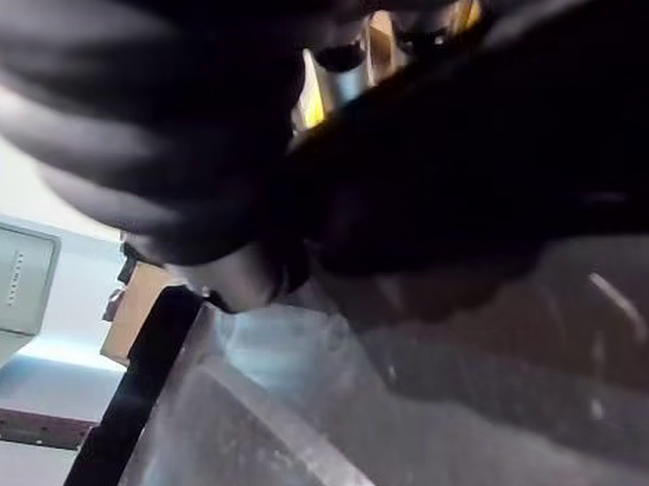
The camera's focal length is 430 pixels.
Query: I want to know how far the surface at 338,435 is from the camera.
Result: about 4.5 inches
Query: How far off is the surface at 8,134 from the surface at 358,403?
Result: about 3.7 inches
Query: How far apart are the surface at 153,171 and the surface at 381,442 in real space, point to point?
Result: about 3.2 inches
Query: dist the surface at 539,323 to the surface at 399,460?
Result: about 1.8 inches
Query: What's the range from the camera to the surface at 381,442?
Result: about 4.1 inches
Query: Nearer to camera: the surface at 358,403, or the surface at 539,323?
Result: the surface at 539,323
